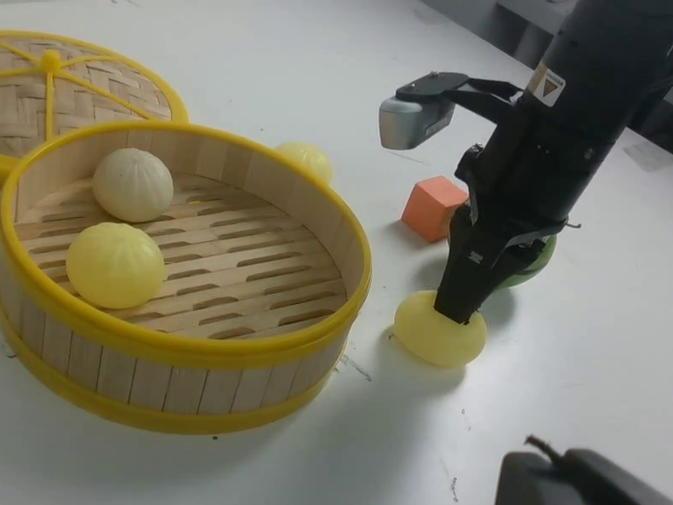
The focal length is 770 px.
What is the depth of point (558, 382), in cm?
54.7
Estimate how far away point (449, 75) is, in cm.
44.0
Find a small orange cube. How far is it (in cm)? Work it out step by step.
Location: (432, 209)
Opposite edges: (418, 234), (447, 178)
Apparent span = sqrt((447 - 418)**2 + (234 - 178)**2) = 63 px
Actual span ~ 5.2 cm
Depth = focal length * actual span / apparent span = 770 * 5.2 / 63 = 63.6 cm
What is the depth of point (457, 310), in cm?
47.4
